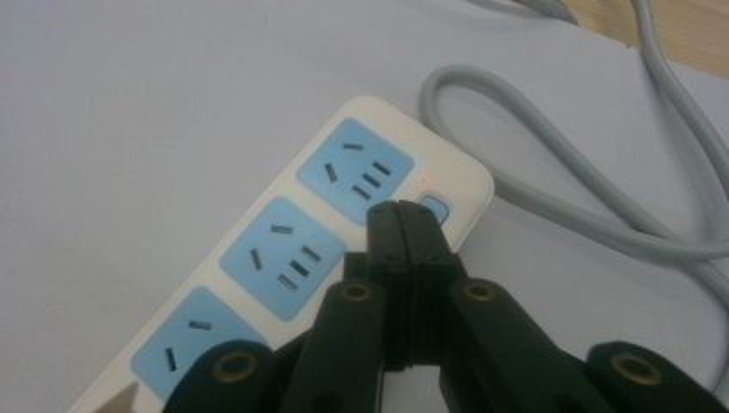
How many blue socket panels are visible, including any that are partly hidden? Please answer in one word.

Three

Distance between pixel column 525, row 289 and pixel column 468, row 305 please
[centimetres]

10.4 cm

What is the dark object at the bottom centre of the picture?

It is a black robotic gripper.

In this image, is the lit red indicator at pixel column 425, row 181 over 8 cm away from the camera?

Yes

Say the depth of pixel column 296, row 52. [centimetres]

19.5 cm

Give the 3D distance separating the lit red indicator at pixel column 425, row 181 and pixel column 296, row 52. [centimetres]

10.7 cm

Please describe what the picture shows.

A black gripper is positioned over a white power strip with blue socket panels, which rests on a pale surface beside a looped grey cable.

